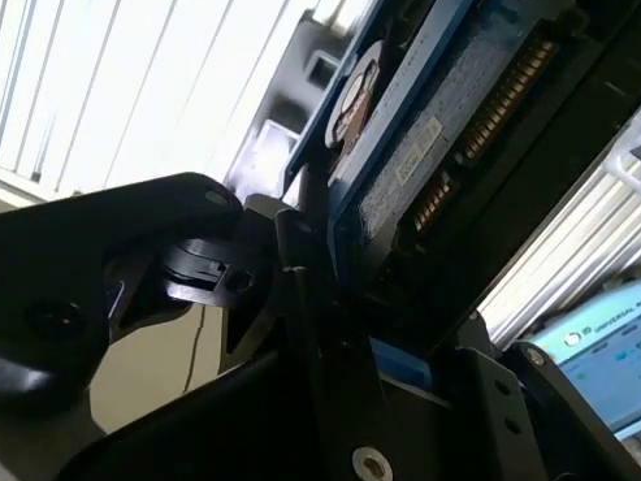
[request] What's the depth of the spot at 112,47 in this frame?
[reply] Looks like 444 millimetres.
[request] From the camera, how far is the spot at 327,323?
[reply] 85 millimetres from the camera.
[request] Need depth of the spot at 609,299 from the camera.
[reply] 520 millimetres, roughly.
